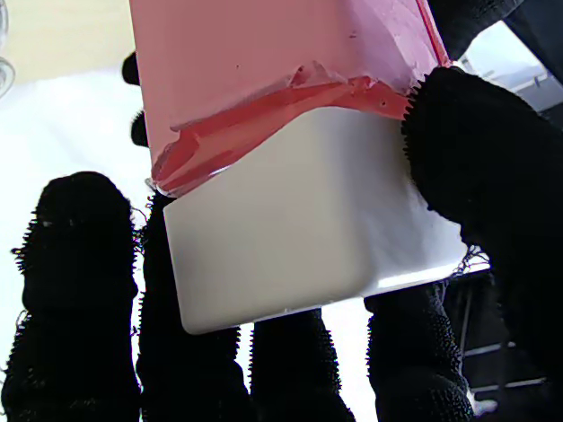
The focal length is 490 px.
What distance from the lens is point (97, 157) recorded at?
72.3 centimetres

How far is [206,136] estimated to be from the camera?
109mm

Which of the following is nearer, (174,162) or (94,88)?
(174,162)

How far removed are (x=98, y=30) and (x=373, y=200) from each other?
24.98 inches

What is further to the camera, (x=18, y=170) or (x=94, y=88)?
(x=94, y=88)

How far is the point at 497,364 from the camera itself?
3510 millimetres

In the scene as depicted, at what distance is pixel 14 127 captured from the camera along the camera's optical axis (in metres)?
0.64

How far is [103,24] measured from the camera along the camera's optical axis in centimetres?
62.5

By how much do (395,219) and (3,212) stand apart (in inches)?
23.07

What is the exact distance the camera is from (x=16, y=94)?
669mm

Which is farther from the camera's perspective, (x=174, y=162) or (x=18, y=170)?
(x=18, y=170)

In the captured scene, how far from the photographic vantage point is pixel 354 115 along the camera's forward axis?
0.09 meters

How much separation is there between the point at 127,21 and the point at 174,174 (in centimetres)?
62.3

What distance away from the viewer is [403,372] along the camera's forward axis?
128mm

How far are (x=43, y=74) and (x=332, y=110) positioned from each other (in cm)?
70.0

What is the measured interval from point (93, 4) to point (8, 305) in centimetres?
33.9

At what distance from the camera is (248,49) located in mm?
104

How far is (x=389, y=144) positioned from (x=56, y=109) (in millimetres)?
713

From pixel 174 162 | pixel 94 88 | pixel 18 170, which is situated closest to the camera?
pixel 174 162

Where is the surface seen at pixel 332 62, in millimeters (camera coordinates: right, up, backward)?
(10, 30, -96)

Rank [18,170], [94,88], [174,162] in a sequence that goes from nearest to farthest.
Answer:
[174,162]
[18,170]
[94,88]

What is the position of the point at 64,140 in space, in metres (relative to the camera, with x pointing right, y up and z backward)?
(-0.302, 0.100, -0.693)

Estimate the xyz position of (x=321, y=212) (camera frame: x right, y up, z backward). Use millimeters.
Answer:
(8, 0, -92)
